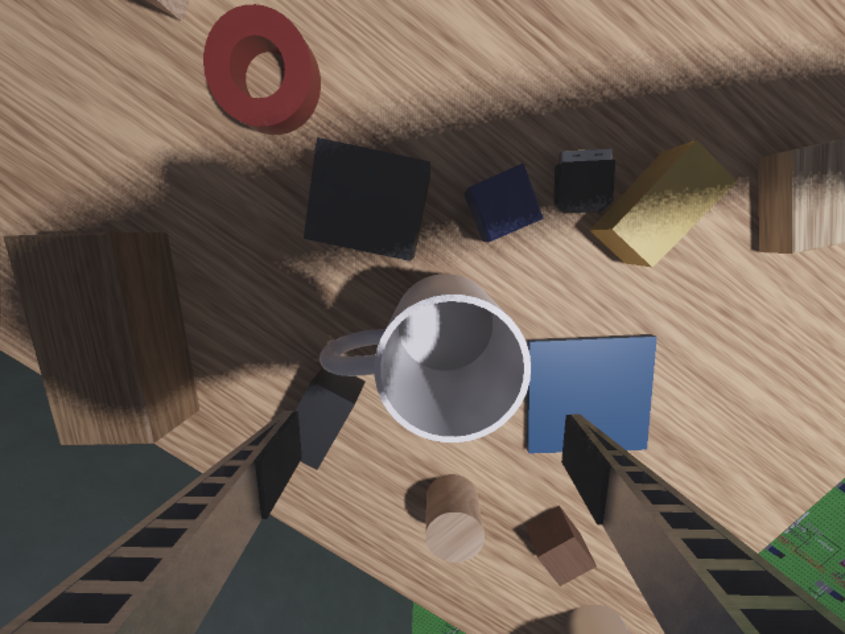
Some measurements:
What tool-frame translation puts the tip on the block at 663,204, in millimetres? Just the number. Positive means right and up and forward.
(131, 80, 113)
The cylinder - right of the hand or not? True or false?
True.
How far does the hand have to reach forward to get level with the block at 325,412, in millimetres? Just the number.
106
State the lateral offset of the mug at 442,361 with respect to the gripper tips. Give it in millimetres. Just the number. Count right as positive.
8
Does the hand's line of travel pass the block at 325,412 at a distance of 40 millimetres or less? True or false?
False.
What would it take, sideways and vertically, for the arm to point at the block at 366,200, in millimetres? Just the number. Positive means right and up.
(-35, 81)
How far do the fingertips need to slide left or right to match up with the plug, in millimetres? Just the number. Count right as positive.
94
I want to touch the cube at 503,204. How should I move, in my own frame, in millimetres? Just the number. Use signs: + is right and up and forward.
(41, 80, 111)
